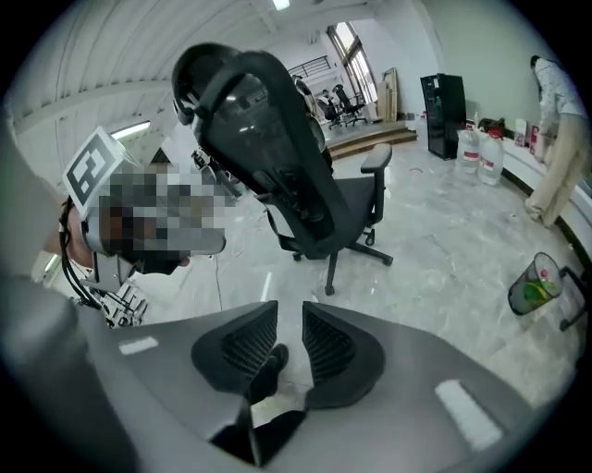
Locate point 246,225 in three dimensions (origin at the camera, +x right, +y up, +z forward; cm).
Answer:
(-70.2, 11.7, 200.9)

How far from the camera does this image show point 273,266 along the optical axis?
3.948 ft

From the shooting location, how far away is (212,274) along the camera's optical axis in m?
1.52

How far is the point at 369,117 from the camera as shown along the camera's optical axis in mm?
2660

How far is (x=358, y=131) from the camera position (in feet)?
8.30

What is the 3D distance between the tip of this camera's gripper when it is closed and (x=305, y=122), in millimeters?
314

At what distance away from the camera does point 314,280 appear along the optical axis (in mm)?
943

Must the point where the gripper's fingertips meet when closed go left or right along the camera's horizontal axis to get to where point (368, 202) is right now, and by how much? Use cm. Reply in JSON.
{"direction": "right", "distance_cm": 34.6}

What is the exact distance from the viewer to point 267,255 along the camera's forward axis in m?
1.34

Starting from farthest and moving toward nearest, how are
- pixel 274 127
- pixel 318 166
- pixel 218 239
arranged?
pixel 318 166 > pixel 274 127 > pixel 218 239

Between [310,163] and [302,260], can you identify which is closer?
[310,163]

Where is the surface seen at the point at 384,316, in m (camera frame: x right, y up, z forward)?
(0.473, -0.434, 0.593)

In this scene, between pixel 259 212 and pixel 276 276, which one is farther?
pixel 259 212

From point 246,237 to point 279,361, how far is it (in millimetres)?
1435

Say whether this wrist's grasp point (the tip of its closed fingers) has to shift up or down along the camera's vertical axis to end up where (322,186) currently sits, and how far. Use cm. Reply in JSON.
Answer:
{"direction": "up", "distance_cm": 18.9}

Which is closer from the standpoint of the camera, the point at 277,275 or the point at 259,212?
the point at 277,275

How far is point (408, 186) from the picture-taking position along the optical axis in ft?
3.75

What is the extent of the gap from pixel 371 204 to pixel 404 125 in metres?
3.03

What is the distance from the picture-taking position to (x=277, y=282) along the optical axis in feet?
3.50

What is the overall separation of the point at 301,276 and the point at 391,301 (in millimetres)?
616

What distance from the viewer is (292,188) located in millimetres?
496

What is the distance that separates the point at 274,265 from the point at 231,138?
1.02 metres

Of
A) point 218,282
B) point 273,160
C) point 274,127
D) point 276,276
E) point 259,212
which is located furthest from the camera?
point 259,212

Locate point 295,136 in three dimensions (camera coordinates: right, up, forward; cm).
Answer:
(0.4, 20.9, 26.3)

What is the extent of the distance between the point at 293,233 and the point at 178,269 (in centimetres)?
262.8

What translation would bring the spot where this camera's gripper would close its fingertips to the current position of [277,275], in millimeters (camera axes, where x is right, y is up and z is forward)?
(-131, -293, 1008)

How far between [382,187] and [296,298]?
81.9 cm
